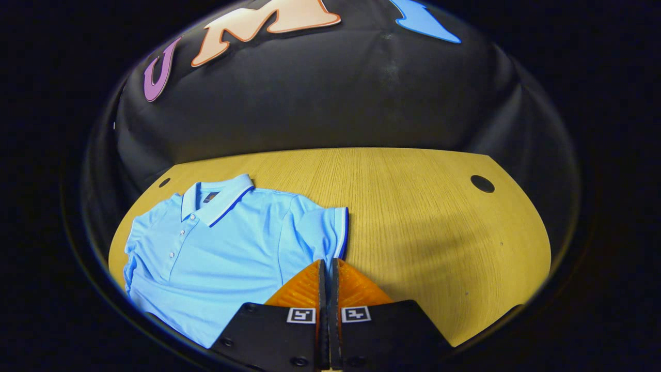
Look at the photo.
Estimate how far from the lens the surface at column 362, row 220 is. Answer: ~203 millimeters
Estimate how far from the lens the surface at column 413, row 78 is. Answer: ~229 millimeters
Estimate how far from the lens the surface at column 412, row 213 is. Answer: ~203 millimeters
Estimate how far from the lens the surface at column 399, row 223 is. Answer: ~192 millimeters
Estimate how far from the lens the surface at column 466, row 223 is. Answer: ~170 millimeters
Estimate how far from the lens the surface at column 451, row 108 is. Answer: ~257 millimeters
